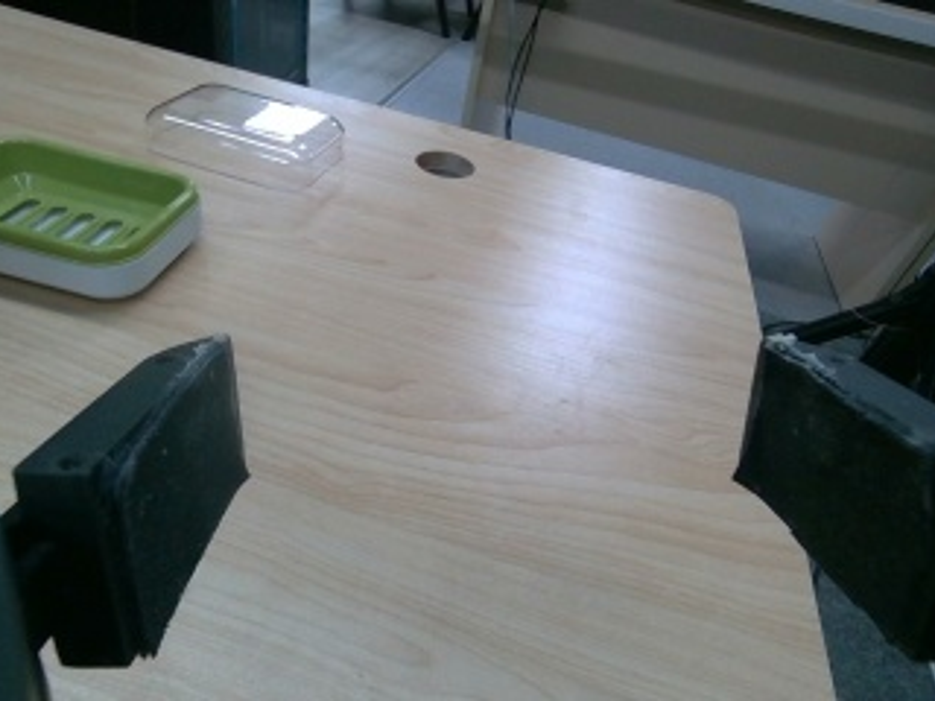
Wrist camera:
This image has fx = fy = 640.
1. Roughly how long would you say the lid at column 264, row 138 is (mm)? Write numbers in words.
One hundred thirty-six millimetres.
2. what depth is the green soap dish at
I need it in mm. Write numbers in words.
Three hundred sixty-five millimetres.
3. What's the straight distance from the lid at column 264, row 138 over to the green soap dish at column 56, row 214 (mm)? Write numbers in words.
One hundred forty-two millimetres.
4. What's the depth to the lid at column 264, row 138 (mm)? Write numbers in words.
Four hundred forty-one millimetres.
